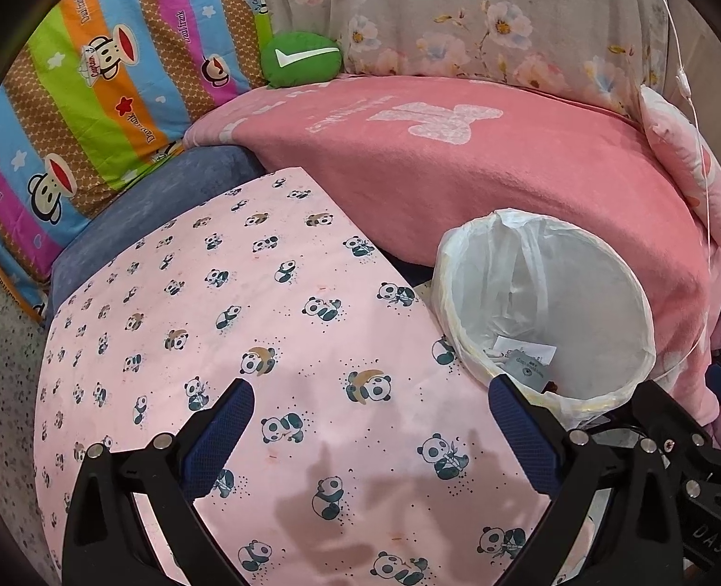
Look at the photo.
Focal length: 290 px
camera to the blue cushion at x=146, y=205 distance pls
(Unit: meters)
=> Approx. 0.578 meters
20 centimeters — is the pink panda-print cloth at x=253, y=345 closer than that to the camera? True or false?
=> False
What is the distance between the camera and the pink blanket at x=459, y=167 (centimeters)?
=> Approx. 36.8 centimeters
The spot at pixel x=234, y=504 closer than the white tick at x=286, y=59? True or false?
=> True
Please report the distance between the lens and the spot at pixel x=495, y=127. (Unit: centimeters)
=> Approx. 42.6 centimeters
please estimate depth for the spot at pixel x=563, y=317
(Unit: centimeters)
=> Approx. 34.4 centimeters
